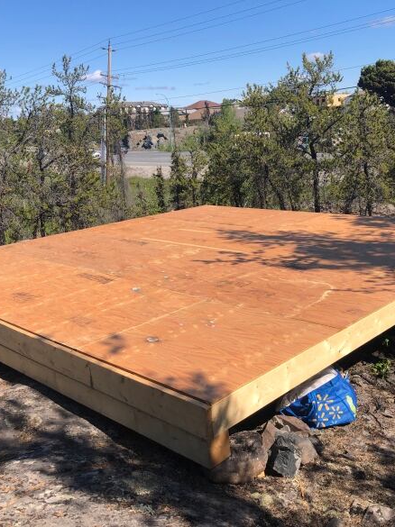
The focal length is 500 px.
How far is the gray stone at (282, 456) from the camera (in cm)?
339.8
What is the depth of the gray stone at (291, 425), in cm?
407.4
